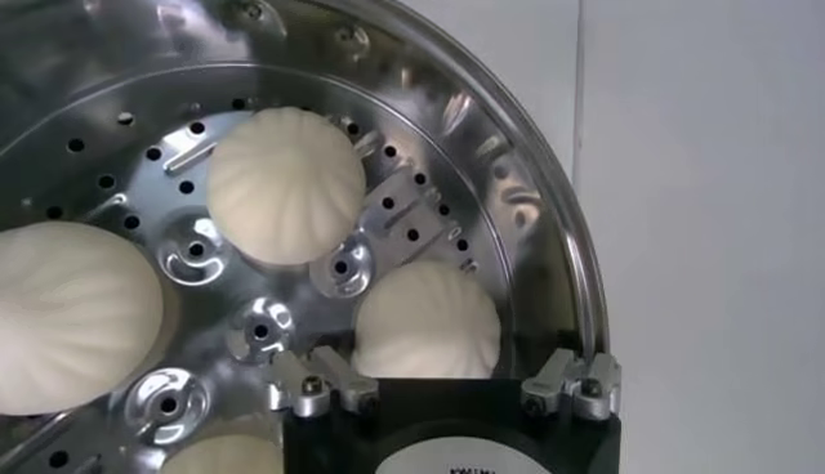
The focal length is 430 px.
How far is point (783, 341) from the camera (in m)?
0.50
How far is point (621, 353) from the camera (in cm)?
43.6
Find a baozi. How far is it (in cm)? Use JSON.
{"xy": [426, 329], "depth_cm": 19.6}
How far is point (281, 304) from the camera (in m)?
0.22
